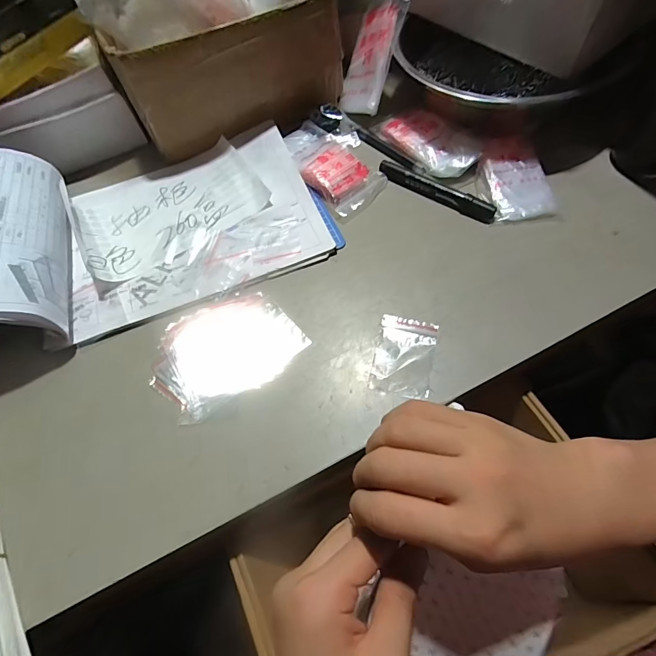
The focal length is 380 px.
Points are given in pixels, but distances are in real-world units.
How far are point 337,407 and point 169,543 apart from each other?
153 millimetres

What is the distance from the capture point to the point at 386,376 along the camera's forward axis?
0.313 metres

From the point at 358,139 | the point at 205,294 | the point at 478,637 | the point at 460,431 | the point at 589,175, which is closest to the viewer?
the point at 460,431

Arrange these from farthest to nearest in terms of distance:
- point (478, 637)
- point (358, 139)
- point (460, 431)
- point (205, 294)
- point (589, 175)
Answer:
point (358, 139), point (589, 175), point (205, 294), point (478, 637), point (460, 431)

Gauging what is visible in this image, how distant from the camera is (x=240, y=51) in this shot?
0.401 metres

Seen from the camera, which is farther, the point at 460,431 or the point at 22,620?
the point at 22,620

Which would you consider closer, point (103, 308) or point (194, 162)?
point (103, 308)

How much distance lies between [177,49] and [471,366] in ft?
1.367

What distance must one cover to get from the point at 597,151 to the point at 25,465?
647mm

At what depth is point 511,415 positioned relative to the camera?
0.340 metres

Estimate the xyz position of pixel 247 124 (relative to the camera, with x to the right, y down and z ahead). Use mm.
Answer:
(-100, -251, 468)

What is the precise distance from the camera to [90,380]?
0.336 metres

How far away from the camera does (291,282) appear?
36.5cm

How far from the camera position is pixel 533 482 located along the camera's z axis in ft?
0.605

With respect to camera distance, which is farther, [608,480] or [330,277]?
[330,277]

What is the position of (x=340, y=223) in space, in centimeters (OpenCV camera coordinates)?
(1.3, -11.1, 40.2)

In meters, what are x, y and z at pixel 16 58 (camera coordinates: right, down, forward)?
(-0.336, -0.291, 0.409)

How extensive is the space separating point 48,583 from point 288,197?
39.1 cm

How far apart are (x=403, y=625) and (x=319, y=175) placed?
0.391 metres

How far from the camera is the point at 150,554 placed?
0.267 metres

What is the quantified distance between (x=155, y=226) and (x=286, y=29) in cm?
25.4

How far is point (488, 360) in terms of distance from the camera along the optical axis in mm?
315

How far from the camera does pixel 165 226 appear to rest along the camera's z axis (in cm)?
41.9
